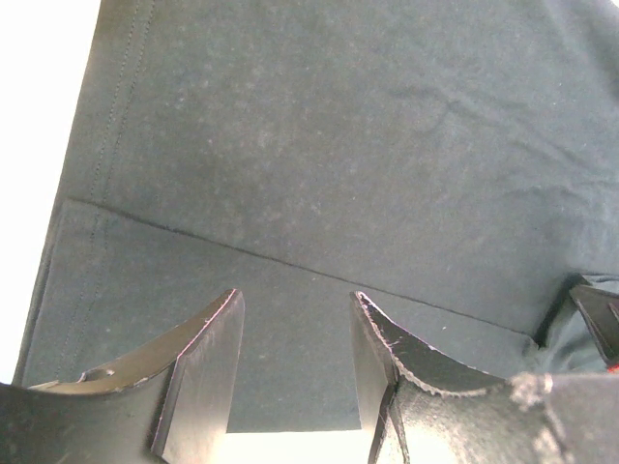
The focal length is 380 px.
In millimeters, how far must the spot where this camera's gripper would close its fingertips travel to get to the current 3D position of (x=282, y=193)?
84

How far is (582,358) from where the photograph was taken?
0.438 metres

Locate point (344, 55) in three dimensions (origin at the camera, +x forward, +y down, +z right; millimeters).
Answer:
(211, -101, 16)

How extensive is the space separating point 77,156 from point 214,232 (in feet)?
0.236

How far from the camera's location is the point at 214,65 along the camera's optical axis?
182mm

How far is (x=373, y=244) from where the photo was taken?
0.255 metres

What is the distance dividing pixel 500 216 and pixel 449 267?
0.062 m

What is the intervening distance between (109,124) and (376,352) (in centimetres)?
15.7

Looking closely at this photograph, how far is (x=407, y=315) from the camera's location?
28.7cm

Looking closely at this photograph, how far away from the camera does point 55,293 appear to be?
17.9 centimetres

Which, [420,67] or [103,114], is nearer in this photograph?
[103,114]

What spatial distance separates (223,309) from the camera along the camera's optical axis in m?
0.117

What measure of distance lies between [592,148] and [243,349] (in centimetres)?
34.8

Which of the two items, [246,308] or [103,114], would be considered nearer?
[103,114]

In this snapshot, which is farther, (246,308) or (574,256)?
(574,256)

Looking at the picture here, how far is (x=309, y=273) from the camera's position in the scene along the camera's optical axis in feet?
0.782

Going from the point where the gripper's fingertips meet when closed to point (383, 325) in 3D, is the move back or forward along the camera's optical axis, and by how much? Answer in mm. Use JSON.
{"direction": "back", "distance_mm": 44}

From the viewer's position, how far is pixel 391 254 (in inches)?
10.43

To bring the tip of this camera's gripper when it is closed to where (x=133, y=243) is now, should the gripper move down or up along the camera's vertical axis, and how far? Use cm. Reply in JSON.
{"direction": "up", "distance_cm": 2.0}

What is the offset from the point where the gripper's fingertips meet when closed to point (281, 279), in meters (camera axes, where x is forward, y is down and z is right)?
(0.083, 0.003, -0.013)

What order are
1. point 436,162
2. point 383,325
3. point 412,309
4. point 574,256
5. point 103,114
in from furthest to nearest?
point 574,256 → point 412,309 → point 436,162 → point 103,114 → point 383,325

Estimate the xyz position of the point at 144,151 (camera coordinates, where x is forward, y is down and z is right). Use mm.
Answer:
(178, -40, -81)

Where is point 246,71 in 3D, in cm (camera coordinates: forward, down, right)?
(19.0, -8.3, -3.5)

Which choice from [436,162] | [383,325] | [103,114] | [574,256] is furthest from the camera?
[574,256]

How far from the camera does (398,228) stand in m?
0.261

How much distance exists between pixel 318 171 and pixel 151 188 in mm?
92

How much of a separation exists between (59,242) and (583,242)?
1.431 feet
